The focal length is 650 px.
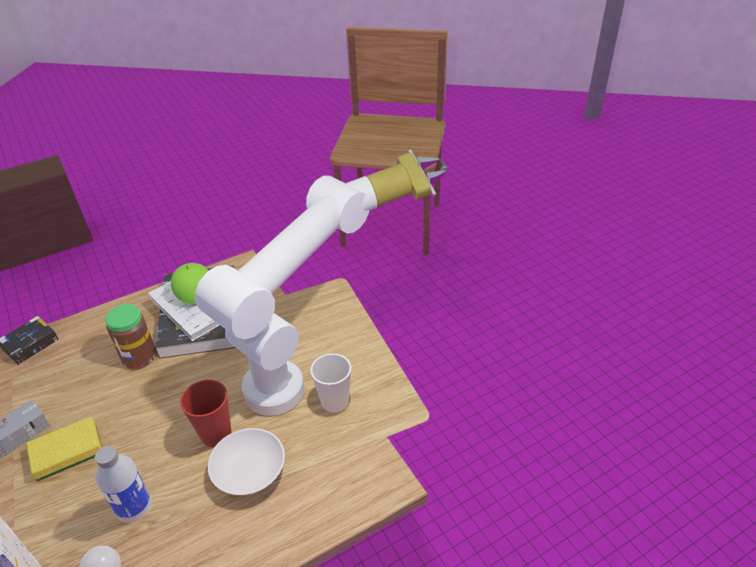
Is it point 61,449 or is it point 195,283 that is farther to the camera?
point 195,283

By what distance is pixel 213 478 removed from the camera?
3.453ft

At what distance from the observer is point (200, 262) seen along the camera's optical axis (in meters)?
2.929

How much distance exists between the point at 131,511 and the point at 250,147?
9.556 feet

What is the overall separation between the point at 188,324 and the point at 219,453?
11.97 inches

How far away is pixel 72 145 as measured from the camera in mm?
3771

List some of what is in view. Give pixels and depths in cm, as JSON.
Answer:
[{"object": "bowl", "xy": [246, 461], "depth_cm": 110.5}, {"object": "cup", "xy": [329, 373], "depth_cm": 118.6}]

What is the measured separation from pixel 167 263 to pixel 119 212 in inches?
21.05

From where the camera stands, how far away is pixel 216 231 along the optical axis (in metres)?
3.102

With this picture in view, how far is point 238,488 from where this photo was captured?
41.90 inches

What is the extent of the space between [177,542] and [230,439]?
18.1cm

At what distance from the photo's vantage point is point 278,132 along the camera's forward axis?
3800mm

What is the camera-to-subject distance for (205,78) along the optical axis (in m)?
4.395

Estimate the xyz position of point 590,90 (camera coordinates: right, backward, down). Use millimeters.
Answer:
(1203, -3689, -1096)

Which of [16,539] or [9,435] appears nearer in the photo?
[16,539]

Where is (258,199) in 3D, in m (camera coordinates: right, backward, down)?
(-0.603, -3.289, -0.424)

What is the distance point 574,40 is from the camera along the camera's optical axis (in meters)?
3.869

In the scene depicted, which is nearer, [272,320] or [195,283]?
[272,320]
